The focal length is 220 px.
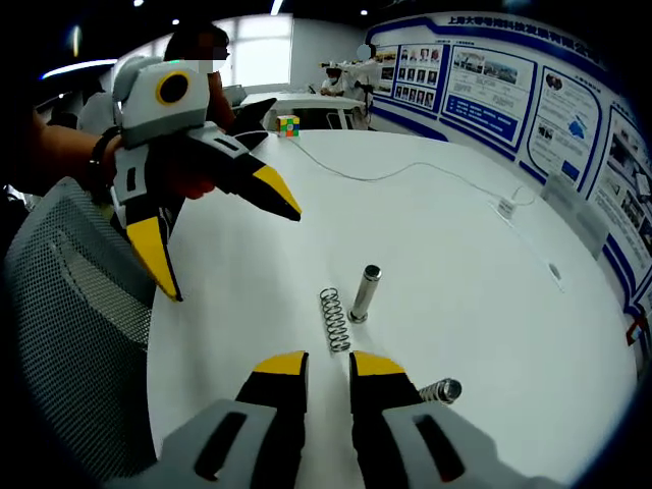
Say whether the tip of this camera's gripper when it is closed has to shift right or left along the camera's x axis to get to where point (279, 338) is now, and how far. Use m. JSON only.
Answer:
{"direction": "left", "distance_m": 0.042}

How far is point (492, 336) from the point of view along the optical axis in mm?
157

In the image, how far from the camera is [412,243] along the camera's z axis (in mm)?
244

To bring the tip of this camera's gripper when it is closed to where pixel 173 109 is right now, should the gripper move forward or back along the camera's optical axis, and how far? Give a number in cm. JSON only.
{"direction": "back", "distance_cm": 2.4}

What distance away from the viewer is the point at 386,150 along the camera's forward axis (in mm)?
506

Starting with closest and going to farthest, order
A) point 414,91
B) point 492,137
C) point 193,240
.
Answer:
point 193,240 < point 492,137 < point 414,91

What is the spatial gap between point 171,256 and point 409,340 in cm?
26.1

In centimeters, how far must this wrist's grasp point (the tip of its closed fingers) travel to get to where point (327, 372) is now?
2.8

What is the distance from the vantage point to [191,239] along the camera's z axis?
0.221 meters

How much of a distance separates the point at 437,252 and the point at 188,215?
13.22 inches

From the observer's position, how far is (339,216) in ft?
0.888

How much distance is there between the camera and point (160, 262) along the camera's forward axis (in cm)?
7.8

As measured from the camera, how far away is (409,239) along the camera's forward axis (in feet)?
0.818

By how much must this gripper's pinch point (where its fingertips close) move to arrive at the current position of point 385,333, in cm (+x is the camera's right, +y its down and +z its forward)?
(4.2, 0.5, 3.7)

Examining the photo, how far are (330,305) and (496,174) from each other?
0.789m

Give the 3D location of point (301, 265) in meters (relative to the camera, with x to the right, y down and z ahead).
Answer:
(-0.028, 0.013, 0.208)

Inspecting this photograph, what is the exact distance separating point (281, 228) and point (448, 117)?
2839mm

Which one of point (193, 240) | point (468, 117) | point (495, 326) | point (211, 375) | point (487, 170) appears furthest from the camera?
point (468, 117)

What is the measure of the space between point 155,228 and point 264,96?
296.3 centimetres

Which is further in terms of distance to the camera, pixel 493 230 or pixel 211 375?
pixel 493 230

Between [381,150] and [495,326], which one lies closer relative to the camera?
[495,326]

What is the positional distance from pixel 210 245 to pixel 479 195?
1.701 feet

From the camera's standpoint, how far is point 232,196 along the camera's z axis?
0.293 meters

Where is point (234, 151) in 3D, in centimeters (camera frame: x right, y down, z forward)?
(-7.4, -7.9, 14.3)

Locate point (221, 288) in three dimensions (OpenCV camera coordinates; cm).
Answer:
(-10.0, 3.4, 18.0)

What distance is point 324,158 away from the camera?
16.39 inches
